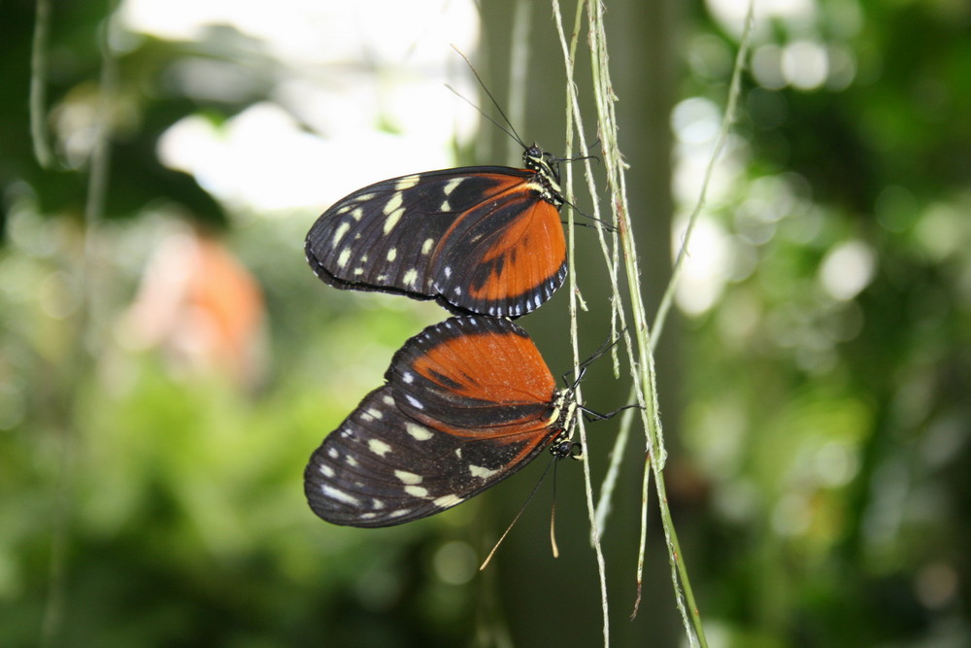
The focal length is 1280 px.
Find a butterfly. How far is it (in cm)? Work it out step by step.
Pixel: (442, 426)
Edge pixels: (310, 504), (545, 362)
Span in the image = √((545 - 310)² + (504 - 362)²) = 275 px
Physical span ≈ 4.0 cm
Depth = focal length × physical span / span in the image = 1280 × 4.0 / 275 = 18.6 cm
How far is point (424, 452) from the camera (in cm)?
18.9
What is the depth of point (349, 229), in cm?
19.9
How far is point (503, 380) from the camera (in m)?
0.185
